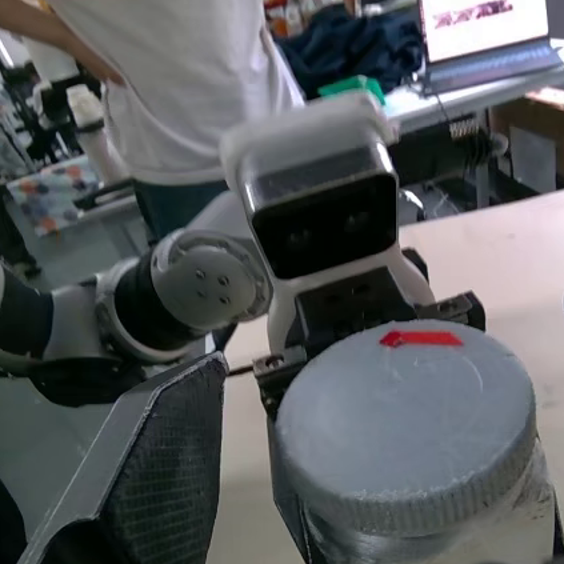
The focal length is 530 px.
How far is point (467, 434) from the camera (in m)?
0.082
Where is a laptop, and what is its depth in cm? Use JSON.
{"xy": [480, 39], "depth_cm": 118.9}
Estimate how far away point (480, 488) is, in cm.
7.7
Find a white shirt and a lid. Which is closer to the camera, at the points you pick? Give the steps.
White shirt: pixel (204, 71), depth ≈ 96.1 cm
Lid: pixel (403, 439), depth ≈ 8.1 cm
Comparison: 8.1 < 96.1
Closer to the camera: lid
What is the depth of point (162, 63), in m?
0.952
